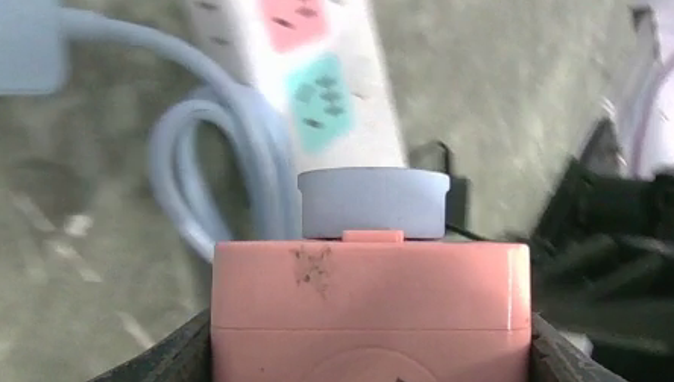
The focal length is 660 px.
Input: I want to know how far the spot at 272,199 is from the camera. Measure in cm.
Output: The depth is 27.1 centimetres.
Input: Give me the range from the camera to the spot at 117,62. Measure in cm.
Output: Around 24.5 centimetres.
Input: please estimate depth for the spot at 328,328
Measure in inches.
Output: Approximately 4.5 inches.
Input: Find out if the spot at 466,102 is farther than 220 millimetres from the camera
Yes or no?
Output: yes
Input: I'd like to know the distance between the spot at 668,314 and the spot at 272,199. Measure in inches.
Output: Looks like 6.1 inches.
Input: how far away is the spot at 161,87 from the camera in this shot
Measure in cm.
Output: Approximately 25.9 centimetres.
